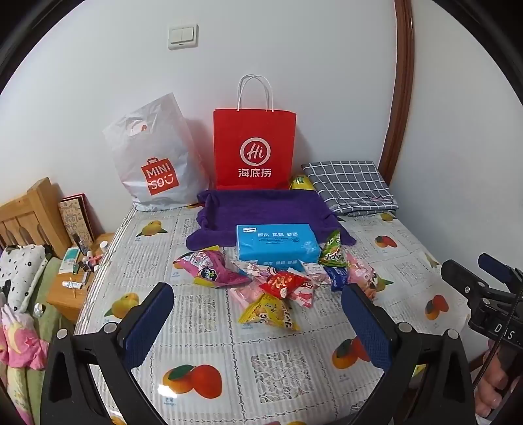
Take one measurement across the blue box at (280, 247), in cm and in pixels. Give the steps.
Physical size: about 15.3 cm
Endpoints: (237, 247), (319, 247)
Size in the image = 319 - 237 = 82 px
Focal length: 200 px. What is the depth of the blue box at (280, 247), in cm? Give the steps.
Distance from the camera = focal length * physical size / size in the image = 200 * 15.3 / 82 = 37.3 cm
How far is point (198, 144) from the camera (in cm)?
58.4
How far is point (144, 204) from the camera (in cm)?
52.9
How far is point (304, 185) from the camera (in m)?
0.628
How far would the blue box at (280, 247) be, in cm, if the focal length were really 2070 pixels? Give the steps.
Distance from the camera = focal length * physical size / size in the image = 2070 * 15.3 / 82 = 386.2 cm
